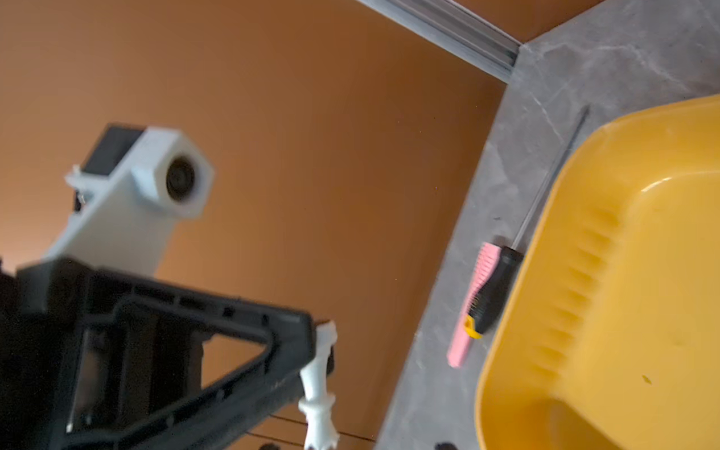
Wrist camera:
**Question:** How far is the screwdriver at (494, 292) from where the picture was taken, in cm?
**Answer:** 40.1 cm.

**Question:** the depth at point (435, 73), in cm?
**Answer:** 60.3 cm.

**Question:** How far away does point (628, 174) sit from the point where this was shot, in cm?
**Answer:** 29.4 cm.

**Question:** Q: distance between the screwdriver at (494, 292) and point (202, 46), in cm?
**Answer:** 47.8 cm.

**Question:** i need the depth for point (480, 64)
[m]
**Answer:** 0.611 m.

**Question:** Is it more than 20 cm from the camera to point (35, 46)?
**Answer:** Yes.

